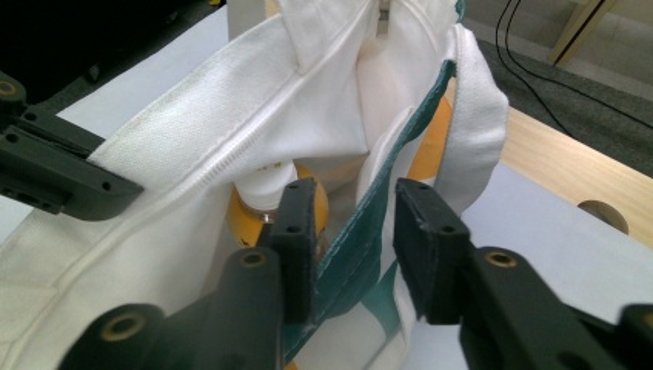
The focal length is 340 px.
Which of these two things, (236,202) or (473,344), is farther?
(236,202)

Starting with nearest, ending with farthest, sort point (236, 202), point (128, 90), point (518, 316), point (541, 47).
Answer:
point (518, 316) < point (236, 202) < point (128, 90) < point (541, 47)

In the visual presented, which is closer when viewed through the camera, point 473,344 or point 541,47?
point 473,344

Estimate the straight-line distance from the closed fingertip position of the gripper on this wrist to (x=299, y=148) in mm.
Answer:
60

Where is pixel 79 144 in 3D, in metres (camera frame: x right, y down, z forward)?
(-0.087, -0.014, 0.117)

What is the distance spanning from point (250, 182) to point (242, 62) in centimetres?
5.4

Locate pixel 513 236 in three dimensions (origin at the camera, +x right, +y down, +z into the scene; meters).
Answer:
(0.177, 0.049, 0.315)

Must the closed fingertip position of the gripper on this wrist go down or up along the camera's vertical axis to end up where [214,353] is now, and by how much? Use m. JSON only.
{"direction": "down", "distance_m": 0.018}

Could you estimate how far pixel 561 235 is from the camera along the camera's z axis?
315 millimetres

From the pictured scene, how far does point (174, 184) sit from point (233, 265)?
0.070 metres

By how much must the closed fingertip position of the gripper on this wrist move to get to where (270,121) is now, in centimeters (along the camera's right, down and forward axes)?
(-3.0, -3.1, 1.5)

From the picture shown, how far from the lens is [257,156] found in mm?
128

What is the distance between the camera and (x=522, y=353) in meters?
0.048

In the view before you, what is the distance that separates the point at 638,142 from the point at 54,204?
1.679m

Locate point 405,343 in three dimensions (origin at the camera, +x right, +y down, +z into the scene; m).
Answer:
(0.057, 0.113, 0.238)

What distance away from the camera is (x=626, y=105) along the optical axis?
1.307 metres

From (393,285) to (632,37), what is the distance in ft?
6.225

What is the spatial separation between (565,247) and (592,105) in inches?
53.20

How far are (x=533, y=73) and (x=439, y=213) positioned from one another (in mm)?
1629

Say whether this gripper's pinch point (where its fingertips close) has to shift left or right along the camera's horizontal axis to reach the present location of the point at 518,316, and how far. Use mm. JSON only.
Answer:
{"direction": "right", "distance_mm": 22}

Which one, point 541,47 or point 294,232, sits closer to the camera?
point 294,232

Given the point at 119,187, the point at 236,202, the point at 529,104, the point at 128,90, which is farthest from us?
the point at 529,104

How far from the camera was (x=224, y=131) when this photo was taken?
12.4cm

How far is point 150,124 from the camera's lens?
0.113 metres

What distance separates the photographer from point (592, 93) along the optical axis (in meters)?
1.340

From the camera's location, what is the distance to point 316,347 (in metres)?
0.246

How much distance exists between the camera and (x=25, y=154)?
0.319 ft
